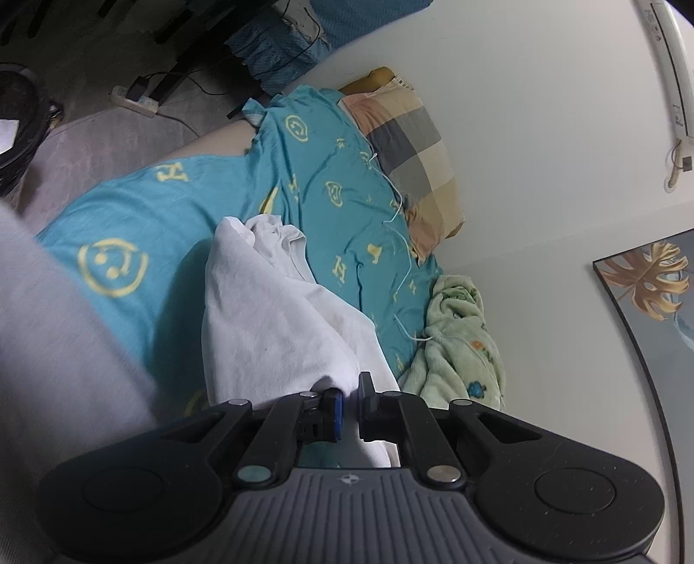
Euclidean point x=548, y=177–point x=433, y=133 (m): 0.68
distance point x=359, y=120 to point x=528, y=215 (m): 1.06
point x=359, y=120 z-depth (m): 1.11
point x=528, y=215 z distance from camera (m): 1.55
closer to viewer point x=571, y=224 vs point x=433, y=133: point x=433, y=133
which farther point x=153, y=376 or point x=548, y=177: point x=548, y=177
